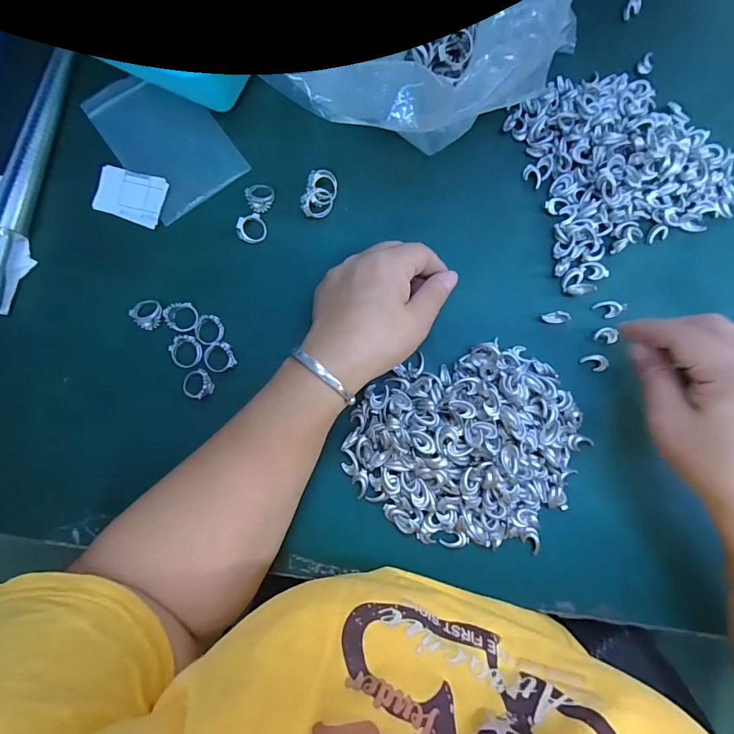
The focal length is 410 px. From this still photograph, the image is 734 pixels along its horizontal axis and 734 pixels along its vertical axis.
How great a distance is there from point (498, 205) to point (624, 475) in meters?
0.226

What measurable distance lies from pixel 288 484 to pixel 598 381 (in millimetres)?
234

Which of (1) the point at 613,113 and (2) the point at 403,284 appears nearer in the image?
(2) the point at 403,284

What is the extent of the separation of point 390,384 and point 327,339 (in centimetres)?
7.5

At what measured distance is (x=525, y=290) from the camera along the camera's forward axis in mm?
313

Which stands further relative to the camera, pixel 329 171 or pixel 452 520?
pixel 329 171

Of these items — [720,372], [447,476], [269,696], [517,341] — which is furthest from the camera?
[517,341]

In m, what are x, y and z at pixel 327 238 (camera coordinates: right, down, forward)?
(-0.031, -0.100, 0.315)

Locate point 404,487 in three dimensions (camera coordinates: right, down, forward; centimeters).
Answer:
(2.6, 8.3, 28.1)

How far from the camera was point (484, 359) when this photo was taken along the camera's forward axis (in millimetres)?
287

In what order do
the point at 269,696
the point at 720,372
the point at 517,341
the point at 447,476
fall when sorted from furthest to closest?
the point at 517,341, the point at 447,476, the point at 720,372, the point at 269,696

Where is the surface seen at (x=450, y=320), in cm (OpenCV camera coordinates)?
(6.5, -3.6, 31.5)

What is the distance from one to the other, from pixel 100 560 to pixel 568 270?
1.194 feet

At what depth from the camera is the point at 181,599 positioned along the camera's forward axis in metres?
0.221

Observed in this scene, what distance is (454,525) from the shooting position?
0.280 meters

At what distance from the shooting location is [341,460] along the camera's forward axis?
0.968ft

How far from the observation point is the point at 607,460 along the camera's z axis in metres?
0.296

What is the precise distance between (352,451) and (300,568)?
91mm

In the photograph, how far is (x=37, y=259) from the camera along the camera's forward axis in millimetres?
307

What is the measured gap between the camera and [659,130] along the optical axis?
0.300m

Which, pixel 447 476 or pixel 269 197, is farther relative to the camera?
pixel 269 197

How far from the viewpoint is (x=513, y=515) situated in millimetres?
281

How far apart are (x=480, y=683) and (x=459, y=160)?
0.340 metres
